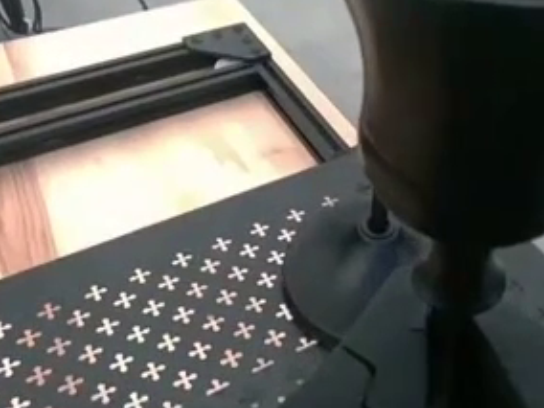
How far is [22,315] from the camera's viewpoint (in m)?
0.233

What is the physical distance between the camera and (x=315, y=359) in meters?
0.212

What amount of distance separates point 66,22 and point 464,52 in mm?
2506

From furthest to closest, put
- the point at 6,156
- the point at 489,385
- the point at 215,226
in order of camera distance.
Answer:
the point at 6,156, the point at 215,226, the point at 489,385

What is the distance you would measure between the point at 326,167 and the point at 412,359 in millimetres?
206

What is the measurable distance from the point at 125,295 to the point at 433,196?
17.9cm

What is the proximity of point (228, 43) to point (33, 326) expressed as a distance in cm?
38.7

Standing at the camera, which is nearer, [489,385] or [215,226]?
[489,385]

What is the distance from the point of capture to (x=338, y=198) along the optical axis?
262 mm

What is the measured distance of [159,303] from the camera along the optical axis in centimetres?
23.2

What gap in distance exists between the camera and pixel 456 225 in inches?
2.94

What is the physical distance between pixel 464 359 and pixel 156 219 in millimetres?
386

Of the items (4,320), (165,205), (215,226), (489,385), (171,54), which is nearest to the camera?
(489,385)

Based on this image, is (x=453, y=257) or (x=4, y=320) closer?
(x=453, y=257)

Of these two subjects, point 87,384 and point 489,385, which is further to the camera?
point 87,384

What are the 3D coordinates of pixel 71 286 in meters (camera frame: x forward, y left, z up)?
(0.240, 0.070, -0.029)

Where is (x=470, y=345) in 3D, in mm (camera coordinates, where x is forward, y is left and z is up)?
(79, -26, -19)

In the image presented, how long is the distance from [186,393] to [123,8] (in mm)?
2407

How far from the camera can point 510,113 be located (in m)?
0.063

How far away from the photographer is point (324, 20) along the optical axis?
229.5 cm

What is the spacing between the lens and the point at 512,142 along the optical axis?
0.066m

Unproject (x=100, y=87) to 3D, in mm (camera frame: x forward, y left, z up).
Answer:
(549, 139, 98)

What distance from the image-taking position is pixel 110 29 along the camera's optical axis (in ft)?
2.070
